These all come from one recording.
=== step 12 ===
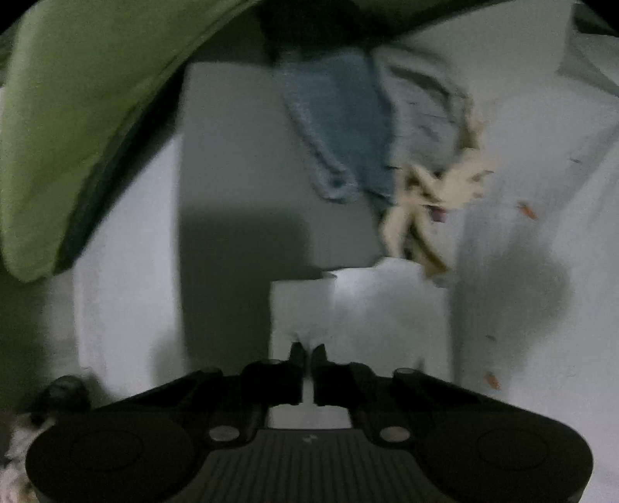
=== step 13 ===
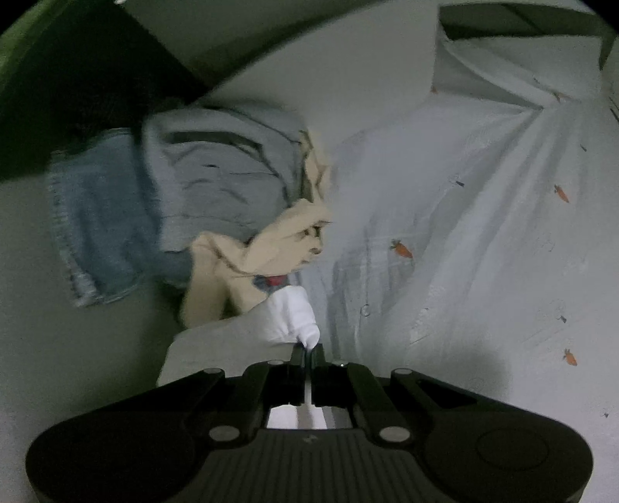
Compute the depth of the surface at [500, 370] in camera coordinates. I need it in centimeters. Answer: around 53.1 cm
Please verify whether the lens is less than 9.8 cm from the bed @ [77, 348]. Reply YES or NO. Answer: NO
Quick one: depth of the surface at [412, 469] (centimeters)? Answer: around 4.2 cm
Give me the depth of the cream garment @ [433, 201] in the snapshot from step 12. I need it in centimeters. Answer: around 44.5 cm
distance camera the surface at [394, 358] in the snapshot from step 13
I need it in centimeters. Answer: around 63.4 cm
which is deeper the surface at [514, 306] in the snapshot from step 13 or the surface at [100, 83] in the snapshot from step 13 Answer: the surface at [514, 306] in the snapshot from step 13
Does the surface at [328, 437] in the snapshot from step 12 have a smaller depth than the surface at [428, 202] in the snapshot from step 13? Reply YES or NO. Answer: YES
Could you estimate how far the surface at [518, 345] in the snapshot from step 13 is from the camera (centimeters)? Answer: around 52.9 cm
